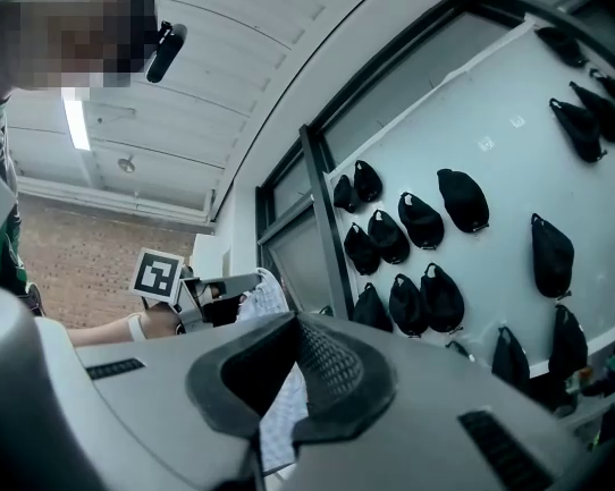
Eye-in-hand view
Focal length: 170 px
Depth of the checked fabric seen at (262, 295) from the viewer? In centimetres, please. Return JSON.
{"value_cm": 28.0}
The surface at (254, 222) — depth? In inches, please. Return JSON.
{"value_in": 70.1}
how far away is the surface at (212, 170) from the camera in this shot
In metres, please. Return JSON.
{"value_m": 1.910}
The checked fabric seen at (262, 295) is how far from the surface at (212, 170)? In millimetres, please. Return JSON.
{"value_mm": 2247}
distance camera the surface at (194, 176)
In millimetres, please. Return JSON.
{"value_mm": 1921}
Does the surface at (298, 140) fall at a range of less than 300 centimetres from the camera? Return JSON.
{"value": true}
